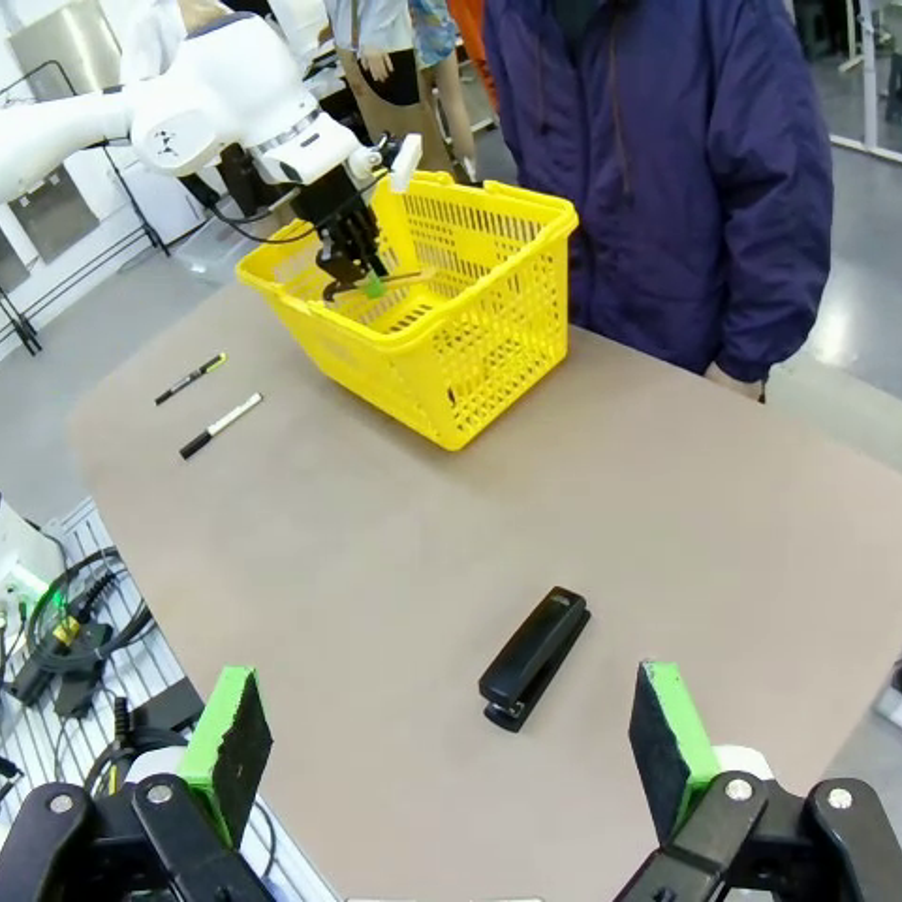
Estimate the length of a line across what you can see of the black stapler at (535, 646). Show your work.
Real size ≈ 12.0 cm
Opposite edges: (490, 720), (569, 593)
Apparent size = sqrt((569 - 490)^2 + (720 - 593)^2) = 150 px
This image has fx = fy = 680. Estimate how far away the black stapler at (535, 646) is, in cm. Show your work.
Depth = focal length * real size / apparent size = 680 * 12.0 / 150 = 54.4 cm
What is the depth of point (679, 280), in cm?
73.2
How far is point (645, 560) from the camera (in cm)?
57.3
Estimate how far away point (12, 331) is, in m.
3.68
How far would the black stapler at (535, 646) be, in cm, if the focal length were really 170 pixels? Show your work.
Depth = focal length * real size / apparent size = 170 * 12.0 / 150 = 13.6 cm
